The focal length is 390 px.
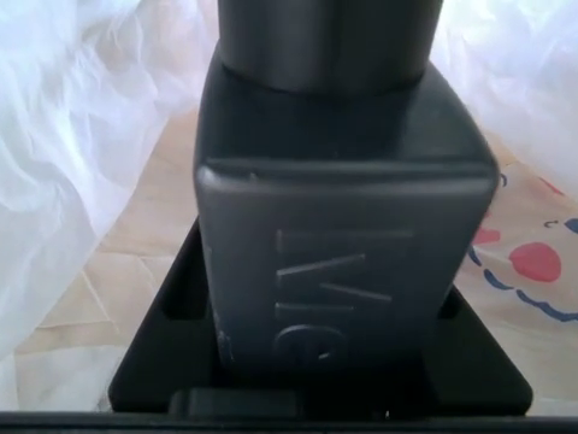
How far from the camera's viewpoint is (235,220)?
48 millimetres

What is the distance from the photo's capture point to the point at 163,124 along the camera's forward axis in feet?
0.61

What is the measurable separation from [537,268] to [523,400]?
9.7cm

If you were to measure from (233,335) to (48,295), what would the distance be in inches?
3.91

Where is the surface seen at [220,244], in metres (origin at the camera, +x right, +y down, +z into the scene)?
(-0.009, 0.004, 0.051)

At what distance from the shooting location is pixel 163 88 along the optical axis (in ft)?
0.60

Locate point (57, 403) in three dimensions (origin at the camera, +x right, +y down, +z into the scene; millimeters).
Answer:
(-72, 57, 116)

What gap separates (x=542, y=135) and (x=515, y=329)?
71 millimetres

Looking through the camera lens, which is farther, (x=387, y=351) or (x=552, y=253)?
(x=552, y=253)

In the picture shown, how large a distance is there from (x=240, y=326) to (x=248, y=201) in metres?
0.03

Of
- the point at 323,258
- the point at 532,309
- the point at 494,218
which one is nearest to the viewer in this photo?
the point at 323,258

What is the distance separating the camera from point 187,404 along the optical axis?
0.199ft

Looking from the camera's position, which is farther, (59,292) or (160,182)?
(160,182)

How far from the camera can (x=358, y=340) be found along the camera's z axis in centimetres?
6.4

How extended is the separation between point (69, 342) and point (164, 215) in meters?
0.06

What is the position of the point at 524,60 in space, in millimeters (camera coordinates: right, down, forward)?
(85, -56, 146)

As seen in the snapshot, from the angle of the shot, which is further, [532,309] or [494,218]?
[494,218]

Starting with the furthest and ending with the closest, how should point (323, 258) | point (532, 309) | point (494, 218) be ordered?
point (494, 218) > point (532, 309) > point (323, 258)

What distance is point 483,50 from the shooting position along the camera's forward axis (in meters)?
0.15

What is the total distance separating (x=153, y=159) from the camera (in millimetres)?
176

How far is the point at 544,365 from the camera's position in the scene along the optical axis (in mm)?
126

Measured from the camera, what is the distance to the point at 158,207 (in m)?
0.17

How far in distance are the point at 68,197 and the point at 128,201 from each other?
32 millimetres
